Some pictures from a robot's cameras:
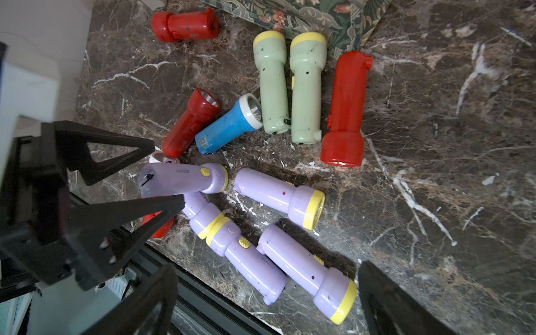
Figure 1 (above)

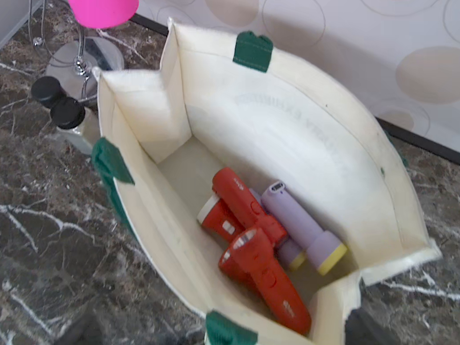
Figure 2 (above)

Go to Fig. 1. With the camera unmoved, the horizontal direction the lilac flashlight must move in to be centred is right.
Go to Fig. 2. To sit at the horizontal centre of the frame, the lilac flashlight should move left.
